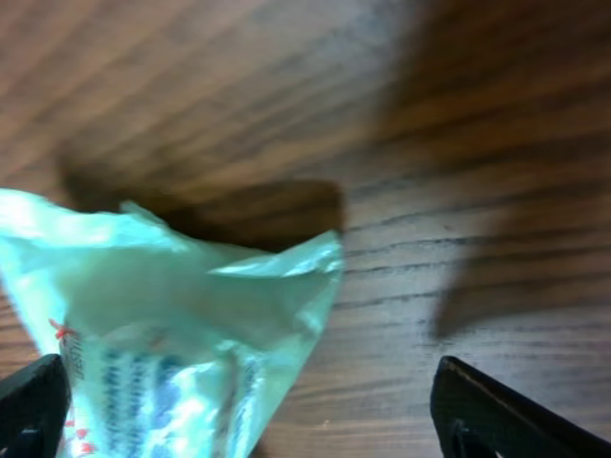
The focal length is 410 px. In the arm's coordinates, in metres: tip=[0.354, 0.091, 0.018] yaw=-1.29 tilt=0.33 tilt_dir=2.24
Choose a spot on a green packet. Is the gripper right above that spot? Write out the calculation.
Green packet: pixel (180, 318)
Where the gripper would land: (247, 378)
Offset right in the image ≈ -0.017 m
Offset up in the image ≈ 0.012 m
Image right, in the arm's axes = (cos(yaw), sin(yaw)) = (cos(-1.29), sin(-1.29)) = (0.277, -0.961)
Image up, in the arm's axes = (-sin(yaw), cos(yaw)) = (0.961, 0.277)
Move = offset right × image right + offset up × image up = -0.017 × (0.277, -0.961) + 0.012 × (0.961, 0.277) = (0.007, 0.020) m
Target = tip + move = (0.354, 0.091) + (0.007, 0.020) = (0.361, 0.111) m
Distance to move = √(0.007² + 0.020²) = 0.021 m
Lined up (within 0.02 m)? 0.021 ≥ 0.02, so no
